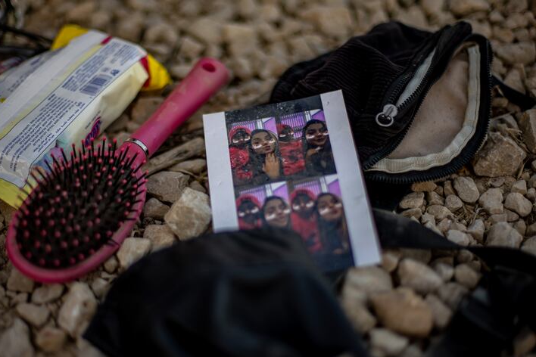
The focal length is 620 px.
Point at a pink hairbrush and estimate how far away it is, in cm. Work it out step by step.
Pixel: (98, 190)
Opposite edges: (21, 271), (221, 63)
Size in the image = sqrt((221 - 21)^2 + (271 - 63)^2) = 289 px
Real size: about 18.6 cm
Depth = focal length * real size / size in the image = 620 * 18.6 / 289 = 39.9 cm
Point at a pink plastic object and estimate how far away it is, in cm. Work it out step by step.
Pixel: (153, 141)
Opposite edges: (39, 280), (219, 62)
Size in the image = sqrt((219 - 39)^2 + (280 - 62)^2) = 283 px
Real size: about 21.5 cm
Depth = focal length * real size / size in the image = 620 * 21.5 / 283 = 47.1 cm
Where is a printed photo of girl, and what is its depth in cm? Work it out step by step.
Pixel: (293, 177)
Opposite edges: (211, 113), (379, 249)
Size in the image = sqrt((379 - 211)^2 + (249 - 113)^2) = 216 px
Real size: about 15.2 cm
Depth = focal length * real size / size in the image = 620 * 15.2 / 216 = 43.6 cm
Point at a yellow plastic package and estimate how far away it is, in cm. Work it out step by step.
Pixel: (150, 64)
Opposite edges: (59, 31), (171, 81)
Size in the image = sqrt((171 - 59)^2 + (81 - 31)^2) = 123 px
Real size: about 10.3 cm
Depth = focal length * real size / size in the image = 620 * 10.3 / 123 = 51.9 cm
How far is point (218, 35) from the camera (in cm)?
57.7
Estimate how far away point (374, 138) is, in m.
0.439
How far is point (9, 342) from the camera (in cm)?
38.5
